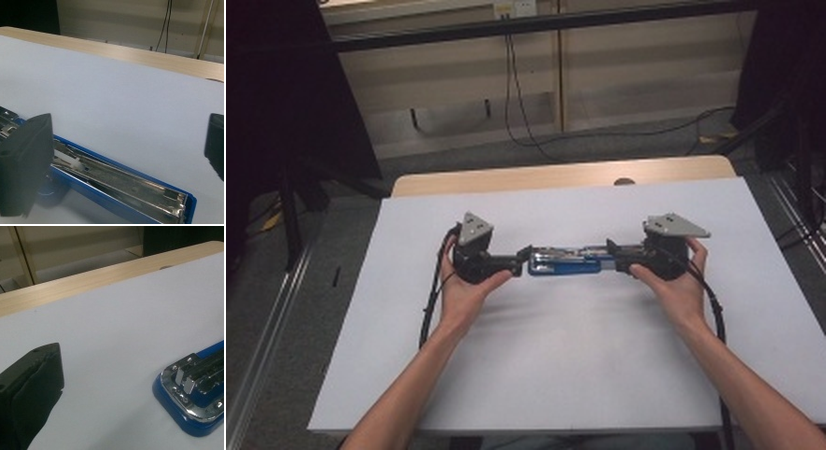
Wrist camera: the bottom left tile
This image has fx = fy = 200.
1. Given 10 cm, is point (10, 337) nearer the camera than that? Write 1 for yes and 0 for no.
0
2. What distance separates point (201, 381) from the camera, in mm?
About 130 mm from the camera.
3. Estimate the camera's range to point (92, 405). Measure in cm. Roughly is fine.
I'd say 16 cm.
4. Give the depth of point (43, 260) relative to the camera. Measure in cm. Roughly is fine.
It's about 132 cm away.
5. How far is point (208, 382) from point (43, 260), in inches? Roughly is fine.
roughly 55 in
